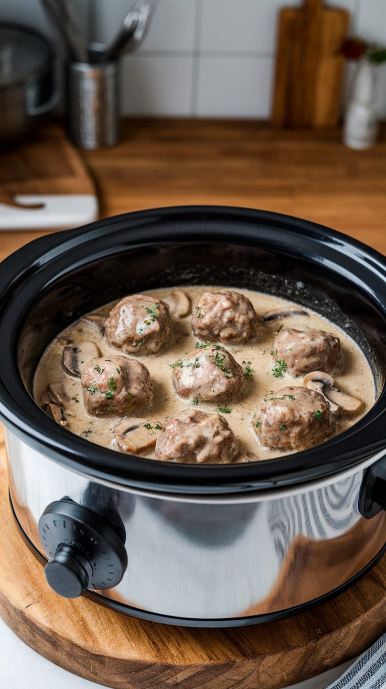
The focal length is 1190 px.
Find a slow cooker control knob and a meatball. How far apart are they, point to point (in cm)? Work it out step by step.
Slow cooker control knob: pixel (79, 549), depth ≈ 69.2 cm
Meatball: pixel (196, 439), depth ≈ 72.0 cm
Offset in the image plane ≈ 9.1 cm
Depth offset = 72.0 - 69.2 = 2.8 cm
Total distance = sqrt(offset in the image plane^2 + depth offset^2) = sqrt(9.1^2 + 2.8^2) = 9.5 cm
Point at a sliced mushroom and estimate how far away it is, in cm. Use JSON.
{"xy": [333, 393], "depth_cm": 80.1}
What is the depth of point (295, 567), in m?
0.728
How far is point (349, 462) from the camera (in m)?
0.672
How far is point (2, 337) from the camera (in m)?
0.750
